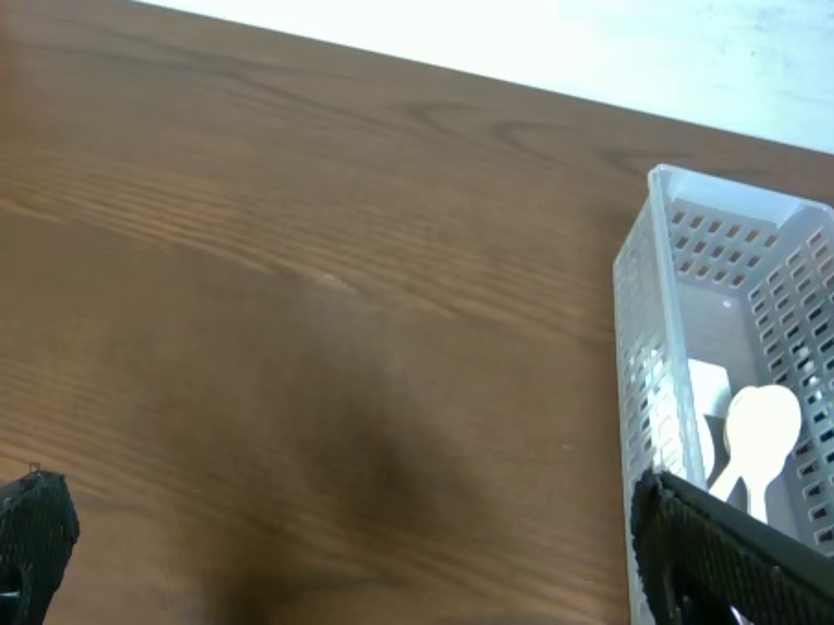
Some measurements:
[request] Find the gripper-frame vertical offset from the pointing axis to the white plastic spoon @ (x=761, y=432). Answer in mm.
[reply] down 161
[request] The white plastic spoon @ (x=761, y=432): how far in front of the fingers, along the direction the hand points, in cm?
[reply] 21.6
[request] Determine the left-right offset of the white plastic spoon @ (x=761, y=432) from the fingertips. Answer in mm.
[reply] right 251
